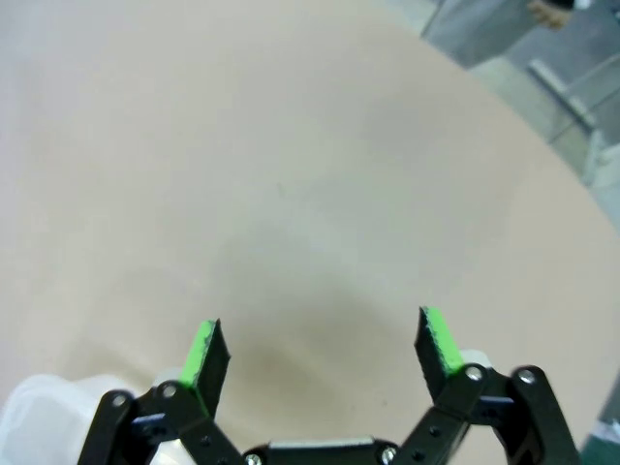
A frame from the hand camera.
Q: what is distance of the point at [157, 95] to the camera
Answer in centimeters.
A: Approx. 26.3 centimeters
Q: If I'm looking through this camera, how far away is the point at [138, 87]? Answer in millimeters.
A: Approx. 261 millimeters
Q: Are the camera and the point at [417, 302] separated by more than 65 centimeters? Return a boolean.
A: False
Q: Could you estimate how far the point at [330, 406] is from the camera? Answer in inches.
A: Approx. 10.2 inches
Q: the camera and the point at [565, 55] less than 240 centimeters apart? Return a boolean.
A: True
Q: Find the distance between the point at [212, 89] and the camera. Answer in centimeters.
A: Approx. 26.8 centimeters
